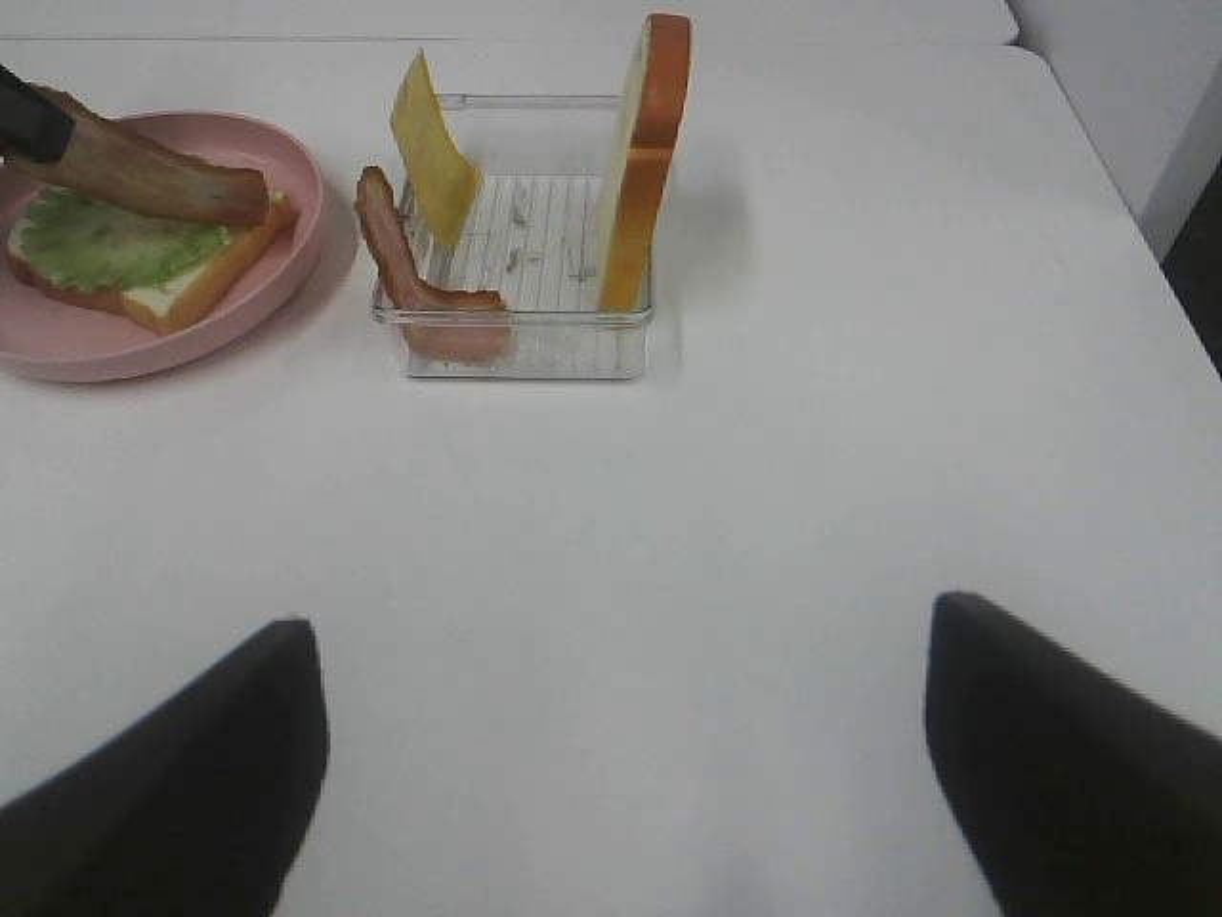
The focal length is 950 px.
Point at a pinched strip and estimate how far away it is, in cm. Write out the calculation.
Position in the image: (111, 163)
Opposite edges: (126, 208), (153, 141)
Size in the image = √((153 − 126)² + (208 − 141)²) = 72 px
Physical size ≈ 3.6 cm
Distance from the camera = focal length × physical size / size in the image = 950 × 3.6 / 72 = 47.5 cm
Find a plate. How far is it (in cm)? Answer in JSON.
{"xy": [58, 342], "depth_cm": 49.1}
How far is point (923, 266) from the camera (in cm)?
53.1
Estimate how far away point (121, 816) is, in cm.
7.5
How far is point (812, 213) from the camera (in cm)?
56.4
